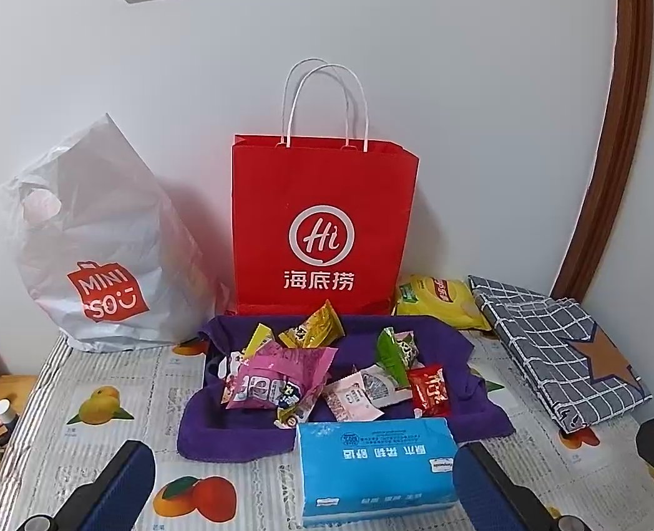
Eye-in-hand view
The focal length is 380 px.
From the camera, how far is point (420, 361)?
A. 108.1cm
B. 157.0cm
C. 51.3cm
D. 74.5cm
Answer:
C
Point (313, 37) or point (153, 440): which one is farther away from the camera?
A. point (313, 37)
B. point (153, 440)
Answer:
A
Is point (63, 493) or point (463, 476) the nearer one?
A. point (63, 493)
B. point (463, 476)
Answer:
B
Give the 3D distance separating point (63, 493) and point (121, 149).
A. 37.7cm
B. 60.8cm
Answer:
A
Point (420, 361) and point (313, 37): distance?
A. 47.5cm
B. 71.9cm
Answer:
A
